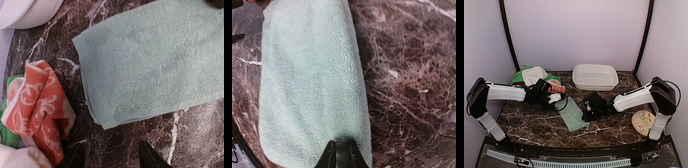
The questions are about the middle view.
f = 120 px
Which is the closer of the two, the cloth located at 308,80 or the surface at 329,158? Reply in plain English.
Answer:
It looks like the surface at 329,158 is nearer.
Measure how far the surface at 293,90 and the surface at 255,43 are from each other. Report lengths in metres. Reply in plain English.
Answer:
0.151 m
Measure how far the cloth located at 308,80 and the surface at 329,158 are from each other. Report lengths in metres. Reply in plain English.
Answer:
My estimate is 0.073 m.
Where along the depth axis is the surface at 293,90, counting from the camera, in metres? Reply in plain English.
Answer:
Estimated at 0.120 m.
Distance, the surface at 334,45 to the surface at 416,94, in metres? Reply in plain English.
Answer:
Straight line: 0.080 m.
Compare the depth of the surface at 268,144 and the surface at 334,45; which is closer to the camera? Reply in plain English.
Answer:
the surface at 334,45
